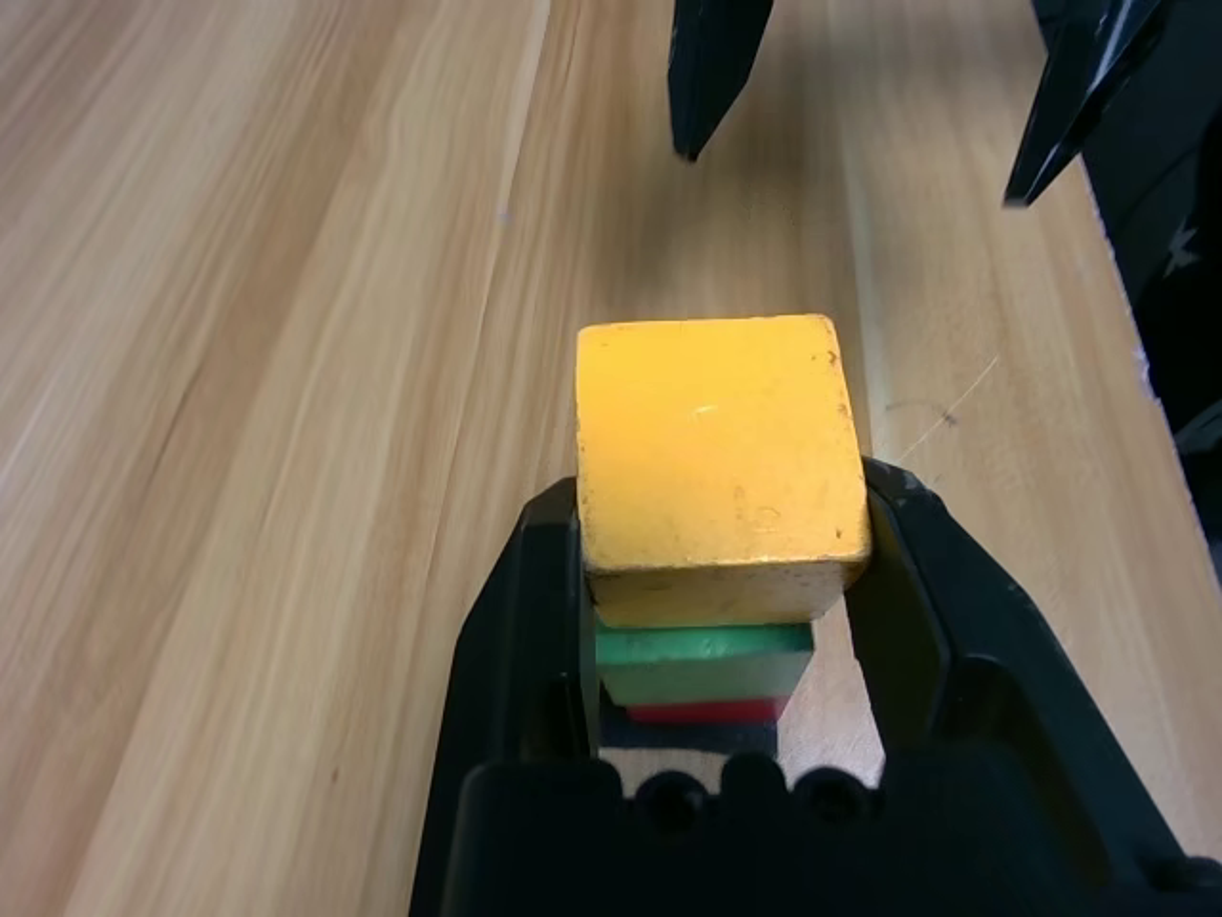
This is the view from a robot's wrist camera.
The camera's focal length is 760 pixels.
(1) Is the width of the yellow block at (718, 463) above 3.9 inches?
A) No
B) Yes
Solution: A
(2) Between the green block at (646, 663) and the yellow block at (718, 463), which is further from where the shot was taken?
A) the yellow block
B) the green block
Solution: B
